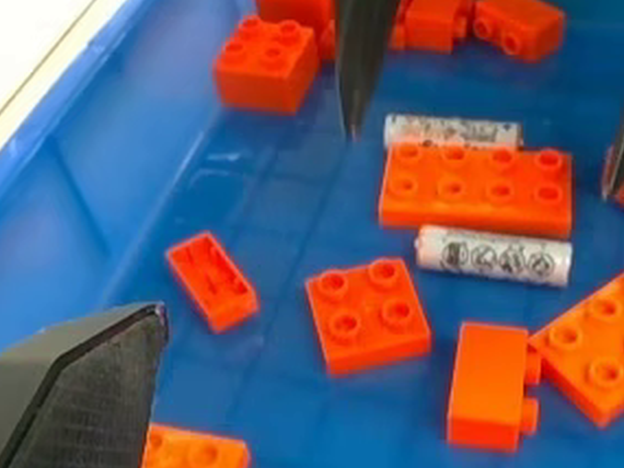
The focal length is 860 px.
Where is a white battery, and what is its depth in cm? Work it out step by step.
Location: (517, 259)
Edge pixels: (418, 246), (570, 265)
Apparent size = sqrt((570 - 418)^2 + (265 - 246)^2) = 153 px
Physical size: about 4.6 cm
Depth = focal length * physical size / apparent size = 860 * 4.6 / 153 = 25.9 cm
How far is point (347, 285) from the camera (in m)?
0.250
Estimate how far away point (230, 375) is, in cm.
24.7
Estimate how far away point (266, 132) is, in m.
0.315
